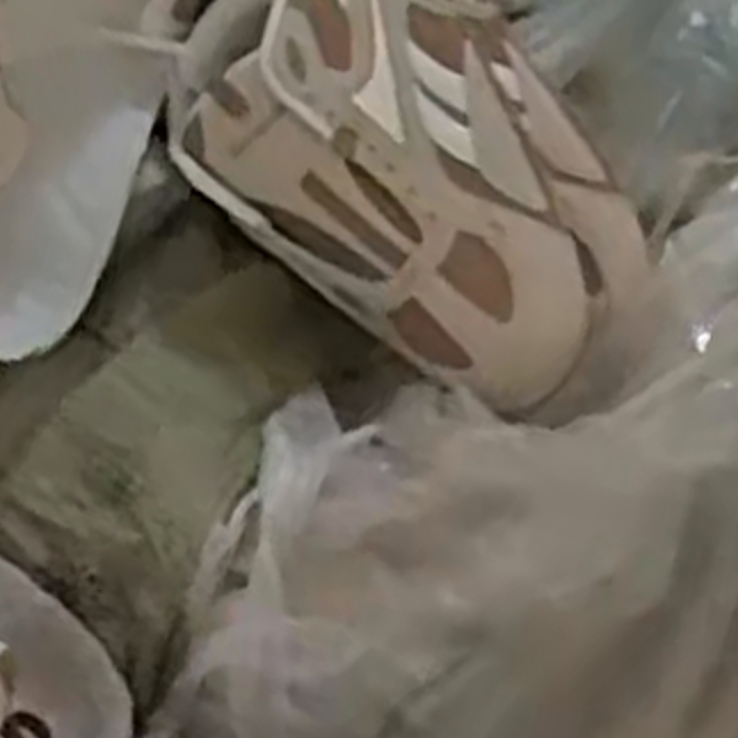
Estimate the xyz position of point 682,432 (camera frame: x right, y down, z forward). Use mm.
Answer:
(145, 30, 746)

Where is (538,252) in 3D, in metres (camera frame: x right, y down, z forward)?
(0.083, -0.057, 0.796)

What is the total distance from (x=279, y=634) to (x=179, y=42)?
28.6 cm

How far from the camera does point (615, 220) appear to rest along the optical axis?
0.83 m

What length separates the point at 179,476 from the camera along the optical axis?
762mm

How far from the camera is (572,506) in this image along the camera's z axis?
2.449 feet

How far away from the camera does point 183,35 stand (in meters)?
0.78

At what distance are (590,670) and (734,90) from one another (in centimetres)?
41.0

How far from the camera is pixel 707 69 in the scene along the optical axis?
39.09 inches

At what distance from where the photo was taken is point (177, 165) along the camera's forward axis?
2.598ft

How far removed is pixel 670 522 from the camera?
0.76 meters

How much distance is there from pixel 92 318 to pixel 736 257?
1.102 ft

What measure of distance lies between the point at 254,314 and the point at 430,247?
0.12m

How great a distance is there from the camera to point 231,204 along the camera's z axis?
78.3 cm

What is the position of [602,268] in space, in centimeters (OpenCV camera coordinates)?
(11.7, -5.1, 81.5)

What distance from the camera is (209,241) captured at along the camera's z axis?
0.81m

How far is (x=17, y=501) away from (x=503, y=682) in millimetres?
248

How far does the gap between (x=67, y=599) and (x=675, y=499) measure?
0.959 ft
